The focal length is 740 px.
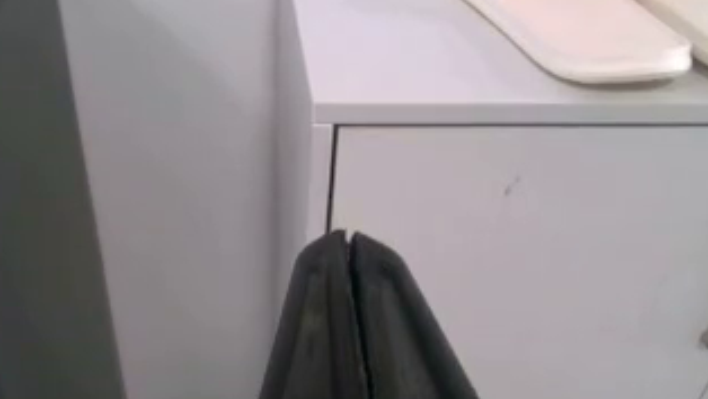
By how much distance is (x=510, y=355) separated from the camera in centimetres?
39.9

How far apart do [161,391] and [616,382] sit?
436 mm

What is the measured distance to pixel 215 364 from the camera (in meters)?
0.680

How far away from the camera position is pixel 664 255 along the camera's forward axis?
1.234ft

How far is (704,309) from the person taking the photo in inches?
15.63

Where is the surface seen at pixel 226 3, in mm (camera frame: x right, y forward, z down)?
(-87, 511, -131)

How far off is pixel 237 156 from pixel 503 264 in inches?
10.32

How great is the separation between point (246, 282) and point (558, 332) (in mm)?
305

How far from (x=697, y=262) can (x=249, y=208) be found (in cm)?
32.5

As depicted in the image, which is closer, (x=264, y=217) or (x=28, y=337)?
(x=28, y=337)

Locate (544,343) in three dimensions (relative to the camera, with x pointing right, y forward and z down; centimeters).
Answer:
(10.1, 39.6, 7.7)

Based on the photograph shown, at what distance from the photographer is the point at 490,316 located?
0.378m

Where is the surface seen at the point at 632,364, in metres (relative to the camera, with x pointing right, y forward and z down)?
(0.155, 0.418, 0.092)

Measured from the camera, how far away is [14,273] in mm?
381

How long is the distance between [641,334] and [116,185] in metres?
0.376

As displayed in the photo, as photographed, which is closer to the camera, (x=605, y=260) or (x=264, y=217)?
(x=605, y=260)

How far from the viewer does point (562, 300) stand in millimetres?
380

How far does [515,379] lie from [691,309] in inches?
3.81

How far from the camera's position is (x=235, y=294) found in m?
0.630

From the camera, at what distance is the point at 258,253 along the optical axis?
60.9 cm
